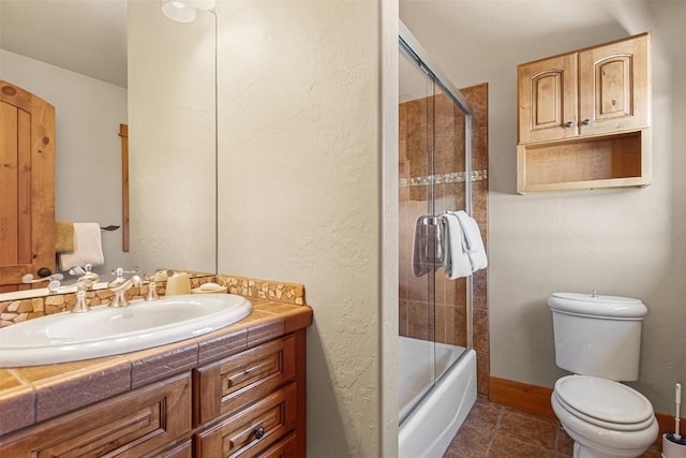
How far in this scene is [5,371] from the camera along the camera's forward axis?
62 centimetres

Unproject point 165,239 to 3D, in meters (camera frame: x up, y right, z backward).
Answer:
(-0.04, -0.69, -1.36)

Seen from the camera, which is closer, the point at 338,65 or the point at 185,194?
the point at 338,65

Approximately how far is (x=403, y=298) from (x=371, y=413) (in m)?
0.61

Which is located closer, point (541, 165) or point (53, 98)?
point (53, 98)

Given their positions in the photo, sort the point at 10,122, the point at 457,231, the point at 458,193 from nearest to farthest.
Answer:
the point at 10,122
the point at 457,231
the point at 458,193

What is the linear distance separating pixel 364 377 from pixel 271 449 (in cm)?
34

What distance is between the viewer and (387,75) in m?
1.08

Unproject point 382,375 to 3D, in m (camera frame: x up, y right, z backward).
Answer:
(-0.44, 0.12, -1.05)

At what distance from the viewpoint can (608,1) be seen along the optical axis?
1.89 m

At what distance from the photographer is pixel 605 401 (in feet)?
4.99

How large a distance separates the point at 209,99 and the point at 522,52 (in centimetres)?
194

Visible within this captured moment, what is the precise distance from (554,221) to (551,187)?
0.84 ft

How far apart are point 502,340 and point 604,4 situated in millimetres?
2017

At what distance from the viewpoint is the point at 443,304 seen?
6.91 ft

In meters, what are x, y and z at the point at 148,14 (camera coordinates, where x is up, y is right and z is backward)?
(0.81, -0.74, -1.33)

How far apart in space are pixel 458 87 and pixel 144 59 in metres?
1.93

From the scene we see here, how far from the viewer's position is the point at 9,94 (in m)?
0.92

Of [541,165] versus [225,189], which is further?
[541,165]

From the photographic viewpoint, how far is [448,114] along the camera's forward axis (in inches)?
81.7

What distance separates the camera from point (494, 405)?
7.36ft

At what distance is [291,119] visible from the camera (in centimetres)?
119

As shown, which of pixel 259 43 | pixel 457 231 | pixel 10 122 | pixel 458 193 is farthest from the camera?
pixel 458 193
